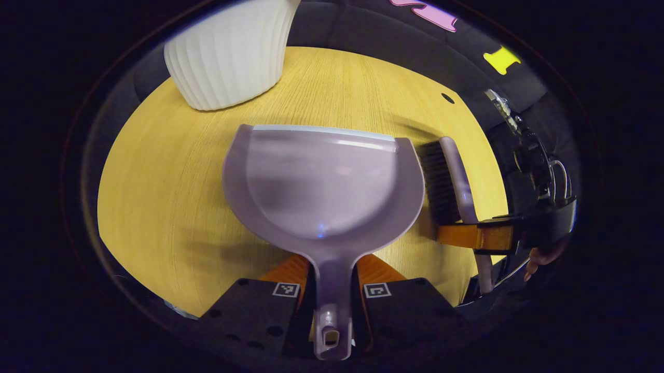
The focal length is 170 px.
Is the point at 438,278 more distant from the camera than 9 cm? yes
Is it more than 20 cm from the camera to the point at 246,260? no
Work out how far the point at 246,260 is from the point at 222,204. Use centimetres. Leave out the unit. 6.2
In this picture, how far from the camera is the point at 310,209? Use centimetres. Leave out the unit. 14.4
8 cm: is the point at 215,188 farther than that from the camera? yes
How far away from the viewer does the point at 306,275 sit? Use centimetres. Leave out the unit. 9.3
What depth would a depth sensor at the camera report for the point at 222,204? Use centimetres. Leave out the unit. 13.1
